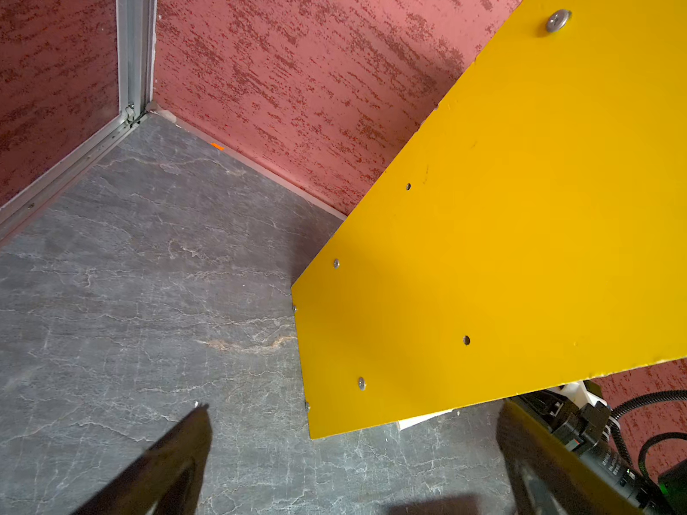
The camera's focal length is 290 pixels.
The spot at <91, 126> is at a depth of 46 centimetres.
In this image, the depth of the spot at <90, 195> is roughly 38 centimetres.
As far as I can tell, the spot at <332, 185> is 59 centimetres from the camera.
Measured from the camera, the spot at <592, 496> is 6 centimetres away.
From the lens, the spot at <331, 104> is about 47 centimetres away.
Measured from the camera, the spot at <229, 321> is 39 centimetres away.
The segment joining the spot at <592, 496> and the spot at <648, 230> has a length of 12 centimetres.
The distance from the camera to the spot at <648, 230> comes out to 12 centimetres.
